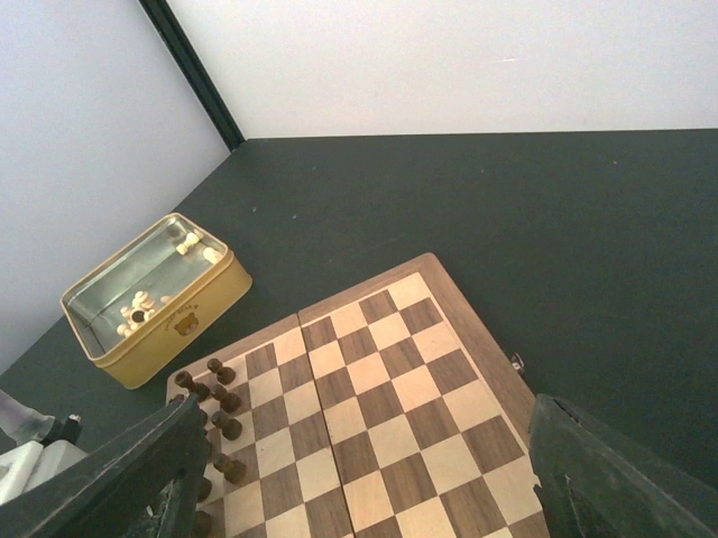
> How far is the spot at (651, 429) away from the spot at (116, 332) in metres?
0.554 m
> Distance of the spot at (362, 450) relative to the spot at (191, 425) in metres?
0.243 m
> Which one is closer to the lens, the spot at (116, 332) or the spot at (191, 425), in this image?
the spot at (191, 425)
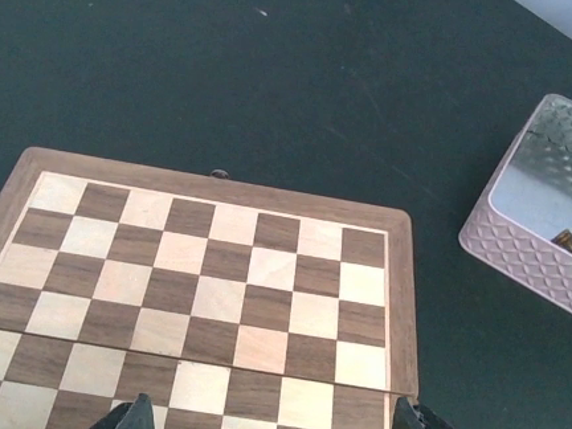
> How far is the spot at (429, 306) away from the spot at (197, 27) in metres?
0.360 m
> Distance of the spot at (321, 343) relative to the spot at (384, 331) in metres?
0.043 m
> Which one is closer to the lens, the spot at (0, 154) or the spot at (321, 343), in this image?
the spot at (321, 343)
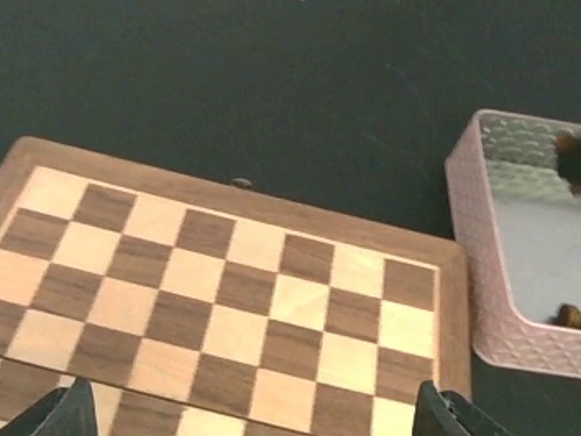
> How far is the spot at (13, 240) away from the spot at (455, 358) in metres?
0.251 m
> Distance of the spot at (427, 61) relative to the spot at (289, 33) in metres?
0.122 m
> Which one is closer to the lens, the spot at (289, 33) or the spot at (455, 358), in this image?
the spot at (455, 358)
